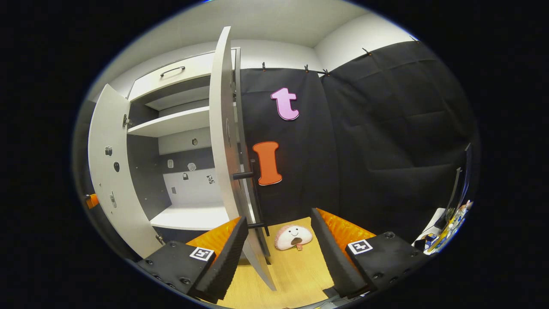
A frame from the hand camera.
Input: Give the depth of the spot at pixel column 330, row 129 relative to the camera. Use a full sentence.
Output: The distance from the camera to the spot at pixel column 330, row 129 is 98.7 cm.
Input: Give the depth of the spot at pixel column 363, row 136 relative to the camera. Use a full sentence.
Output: The distance from the camera to the spot at pixel column 363, row 136 is 80.5 cm.
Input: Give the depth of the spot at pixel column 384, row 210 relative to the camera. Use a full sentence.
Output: The distance from the camera to the spot at pixel column 384, row 210 is 62.2 cm.
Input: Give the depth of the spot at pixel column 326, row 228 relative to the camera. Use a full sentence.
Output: The distance from the camera to the spot at pixel column 326, row 228 is 9.7 cm.
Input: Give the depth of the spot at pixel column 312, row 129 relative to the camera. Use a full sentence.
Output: The distance from the camera to the spot at pixel column 312, row 129 is 93.8 cm.
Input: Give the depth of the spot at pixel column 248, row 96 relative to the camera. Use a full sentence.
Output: The distance from the camera to the spot at pixel column 248, row 96 is 81.6 cm.
